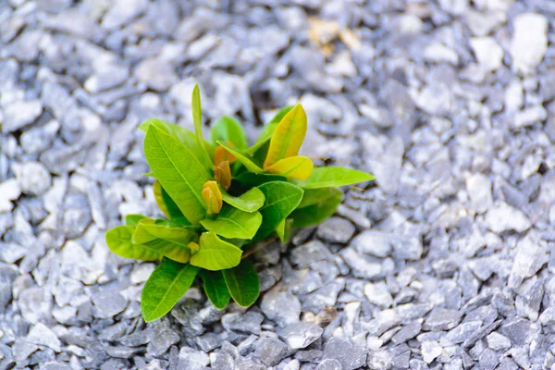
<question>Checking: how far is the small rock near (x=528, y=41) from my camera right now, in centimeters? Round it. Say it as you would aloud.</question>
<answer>Fifty-two centimetres</answer>
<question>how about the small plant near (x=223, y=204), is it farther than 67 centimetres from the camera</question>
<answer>Nope</answer>
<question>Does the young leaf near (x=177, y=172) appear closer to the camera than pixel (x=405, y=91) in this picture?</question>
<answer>Yep</answer>
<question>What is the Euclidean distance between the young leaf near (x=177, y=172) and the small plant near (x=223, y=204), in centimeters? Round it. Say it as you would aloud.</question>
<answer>Three centimetres</answer>
